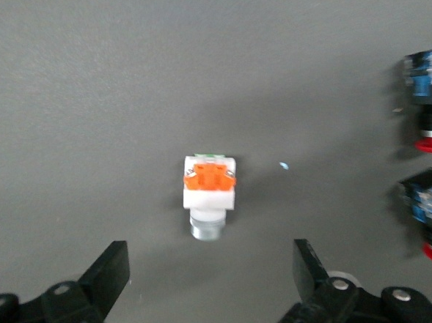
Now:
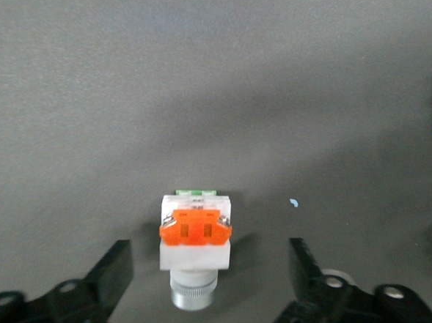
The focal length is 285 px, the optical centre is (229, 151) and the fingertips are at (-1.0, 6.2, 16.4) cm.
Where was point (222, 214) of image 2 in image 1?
[229, 169]
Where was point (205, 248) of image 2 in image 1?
[216, 192]
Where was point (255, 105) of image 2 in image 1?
[254, 90]
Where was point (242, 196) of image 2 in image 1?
[244, 159]
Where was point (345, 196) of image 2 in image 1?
[324, 163]
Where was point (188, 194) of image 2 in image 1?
[204, 156]
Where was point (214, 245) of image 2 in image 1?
[223, 191]
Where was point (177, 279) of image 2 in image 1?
[195, 216]
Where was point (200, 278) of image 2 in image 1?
[212, 215]
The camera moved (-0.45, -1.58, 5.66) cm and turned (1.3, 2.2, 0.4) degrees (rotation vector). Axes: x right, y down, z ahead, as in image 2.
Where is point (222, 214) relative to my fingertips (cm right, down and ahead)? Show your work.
In image 1: (229, 169)
Lens distortion: small
Without the rotation = (229, 169) rotated by (-1.3, -2.2, -0.4) degrees = (218, 176)
Disparity in y = 176 - 214 = -38 px
Pixels from centre = 176 - 151 = 25 px
Depth = (focal length * move down - pixels from centre * move ahead) / disparity = (285 * (-1.58) - 25 * 5.66) / (-38) = (-450.3 - 141.5) / (-38) = -591.8 / (-38) = 15.6 cm
Right of the camera = (x - centre x) * depth / focal length = (222 - 229) * 15.6 / 285 = -0.4 cm
Down from the camera = (y - centre y) * depth / focal length = (214 - 151) * 15.6 / 285 = 3.4 cm
Offset = (right, down, depth) - fingertips = (-0.4, 3.4, 15.6) - (-1.0, 6.2, 16.4) = (0.6, -2.8, -0.8) cm
Between the fingers? no
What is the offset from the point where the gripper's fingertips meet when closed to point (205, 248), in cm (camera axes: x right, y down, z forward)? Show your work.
In image 1: (216, 192)
Lens distortion: small
Without the rotation = (216, 192) rotated by (-1.3, -2.2, -0.4) degrees = (205, 199)
Disparity in y = 199 - 248 = -49 px
Pixels from centre = 199 - 151 = 48 px
Depth = (focal length * move down - pixels from centre * move ahead) / disparity = (285 * (-1.58) - 48 * 5.66) / (-49) = (-450.3 - 271.68) / (-49) = -721.98 / (-49) = 14.7 cm
Right of the camera = (x - centre x) * depth / focal length = (205 - 229) * 14.7 / 285 = -1.2 cm
Down from the camera = (y - centre y) * depth / focal length = (248 - 151) * 14.7 / 285 = 5.0 cm
Offset = (right, down, depth) - fingertips = (-1.2, 5.0, 14.7) - (-1.0, 6.2, 16.4) = (-0.2, -1.2, -1.7) cm
Between the fingers? maybe
